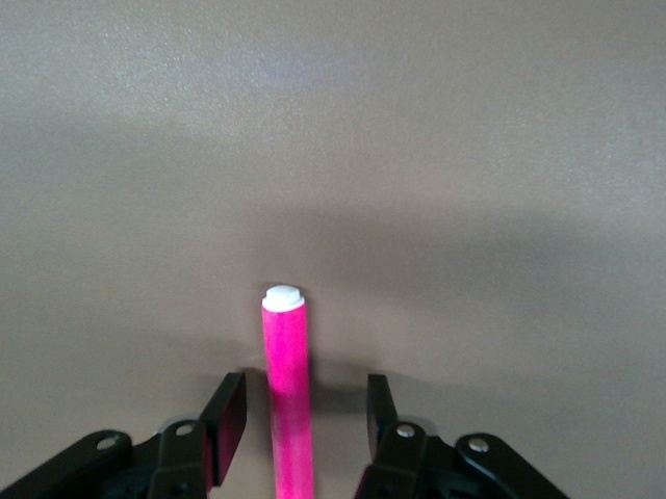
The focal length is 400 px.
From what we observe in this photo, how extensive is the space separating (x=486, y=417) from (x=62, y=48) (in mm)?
203

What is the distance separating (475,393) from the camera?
0.156 metres

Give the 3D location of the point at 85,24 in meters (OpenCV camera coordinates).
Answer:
(-0.082, -0.075, 0.131)

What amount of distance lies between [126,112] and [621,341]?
0.198m

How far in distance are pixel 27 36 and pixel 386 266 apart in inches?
5.64

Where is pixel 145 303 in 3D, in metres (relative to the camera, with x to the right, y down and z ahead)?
(-0.072, 0.020, 0.151)

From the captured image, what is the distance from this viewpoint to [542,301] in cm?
14.8

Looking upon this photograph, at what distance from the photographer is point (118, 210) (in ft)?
0.472

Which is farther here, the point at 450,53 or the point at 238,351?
the point at 238,351

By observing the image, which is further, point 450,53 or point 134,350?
point 134,350

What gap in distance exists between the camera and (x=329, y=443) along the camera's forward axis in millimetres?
162

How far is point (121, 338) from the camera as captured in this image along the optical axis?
0.506ft

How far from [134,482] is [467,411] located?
118 millimetres

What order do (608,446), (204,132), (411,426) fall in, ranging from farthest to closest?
(608,446), (204,132), (411,426)

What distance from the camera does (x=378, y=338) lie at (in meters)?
0.152

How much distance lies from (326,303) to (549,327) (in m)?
0.084

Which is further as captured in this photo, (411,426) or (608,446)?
(608,446)

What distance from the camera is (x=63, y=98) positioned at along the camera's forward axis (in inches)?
5.36

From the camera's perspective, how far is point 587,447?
0.526 feet

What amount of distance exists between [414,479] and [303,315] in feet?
0.220

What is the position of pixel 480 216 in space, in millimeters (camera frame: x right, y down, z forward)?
(51, -12, 142)

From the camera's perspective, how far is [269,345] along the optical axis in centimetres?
14.3

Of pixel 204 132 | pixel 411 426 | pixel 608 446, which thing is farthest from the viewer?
pixel 608 446
